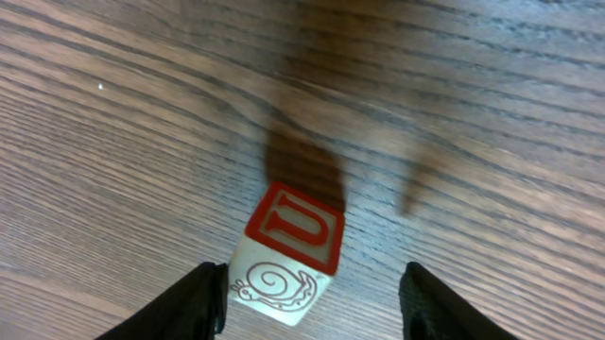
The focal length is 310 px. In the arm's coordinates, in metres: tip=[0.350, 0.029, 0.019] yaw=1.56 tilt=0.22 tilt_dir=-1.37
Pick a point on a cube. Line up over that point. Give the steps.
Cube: pixel (286, 254)
Going straight down, the gripper lands at: (300, 279)
Error right in the picture ≈ -0.004 m
Error up in the picture ≈ 0.009 m
Picture right, in the arm's axes = (cos(yaw), sin(yaw)) = (cos(1.56), sin(1.56)) = (0.011, 1.000)
Picture up, in the arm's axes = (-sin(yaw), cos(yaw)) = (-1.000, 0.011)
Move = error right × picture right + error up × picture up = -0.004 × (0.011, 1.000) + 0.009 × (-1.000, 0.011) = (-0.009, -0.004) m
New position = tip + move = (0.350, 0.029) + (-0.009, -0.004) = (0.341, 0.025) m
Length of the move = √((-0.009)² + (-0.004)²) = 0.010 m
Lined up before the move (within 0.02 m)? 0.010 < 0.02, so yes
